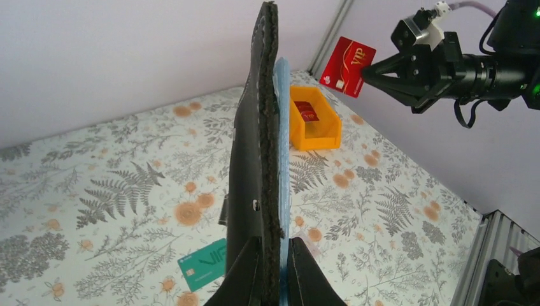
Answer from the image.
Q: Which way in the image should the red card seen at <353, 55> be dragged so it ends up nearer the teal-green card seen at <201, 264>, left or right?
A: left
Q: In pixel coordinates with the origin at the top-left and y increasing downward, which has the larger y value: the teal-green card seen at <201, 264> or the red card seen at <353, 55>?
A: the teal-green card
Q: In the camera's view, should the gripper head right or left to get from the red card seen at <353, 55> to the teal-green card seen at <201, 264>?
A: left
